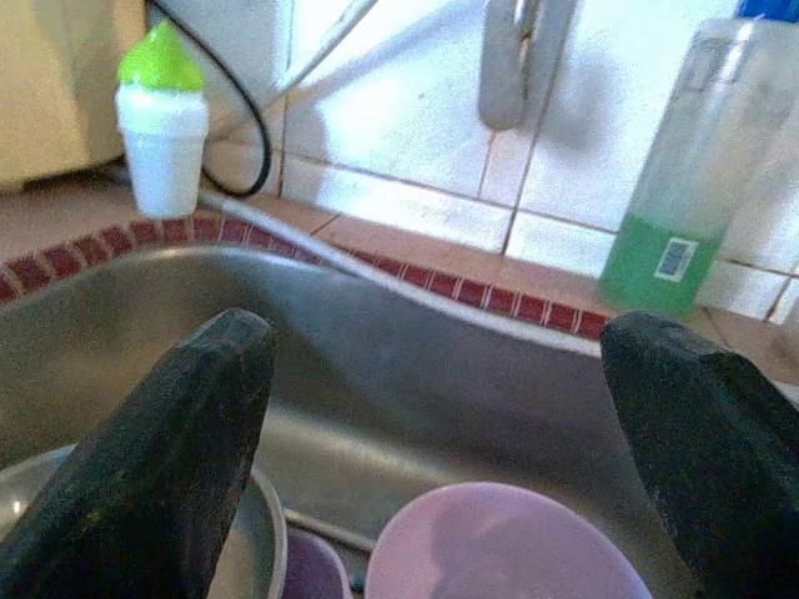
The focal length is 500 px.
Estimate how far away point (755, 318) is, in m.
0.352
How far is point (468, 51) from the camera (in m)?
0.340
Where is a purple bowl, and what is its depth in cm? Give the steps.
Location: (499, 542)
Edges: (377, 540), (608, 540)
Apparent size = 608 - 377 = 231 px
Real size ≈ 13.3 cm
Depth = focal length · real size / apparent size = 500 · 13.3 / 231 = 28.8 cm
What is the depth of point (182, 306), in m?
0.334
